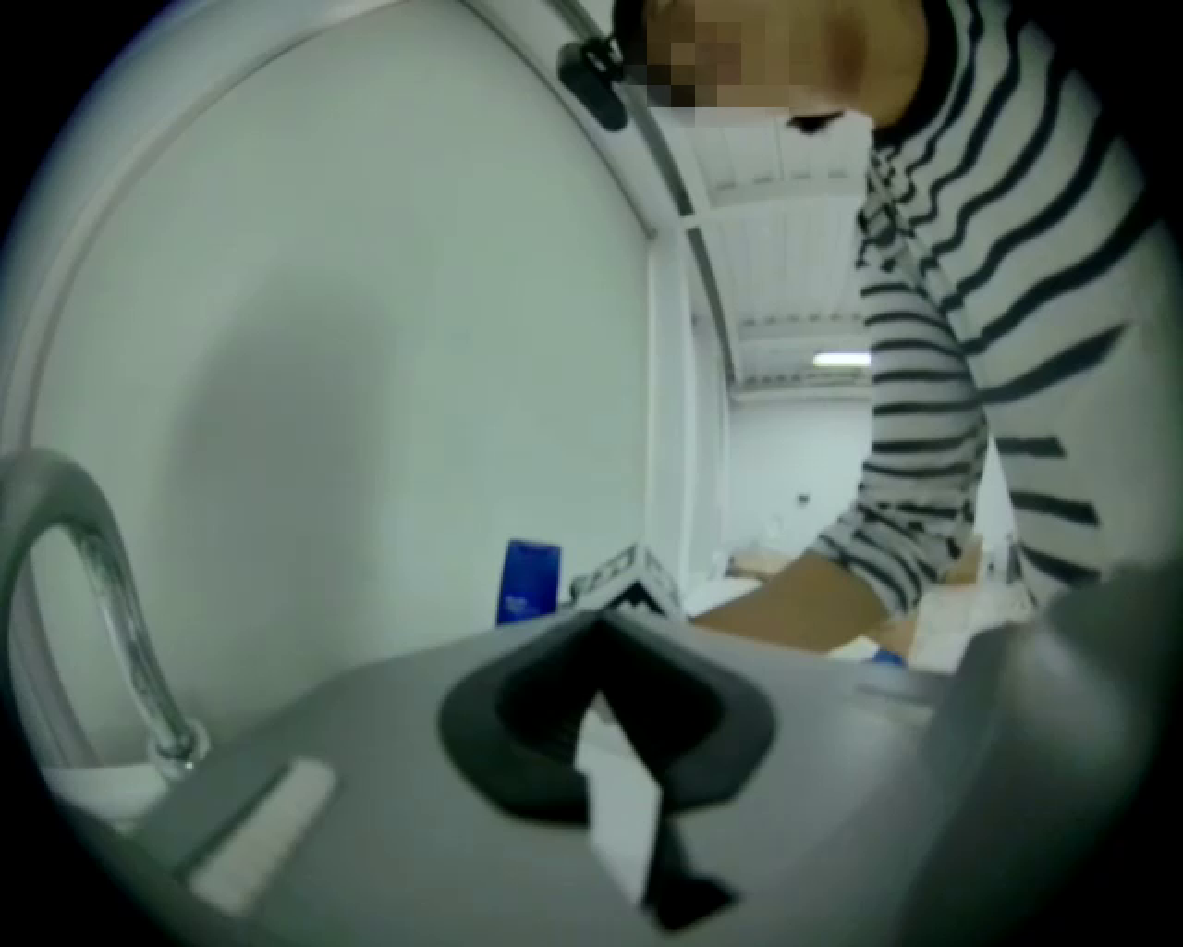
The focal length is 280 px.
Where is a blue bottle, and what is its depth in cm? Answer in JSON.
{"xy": [529, 578], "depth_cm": 24.0}
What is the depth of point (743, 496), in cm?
357.7
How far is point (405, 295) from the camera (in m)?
0.32
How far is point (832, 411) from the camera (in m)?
3.07
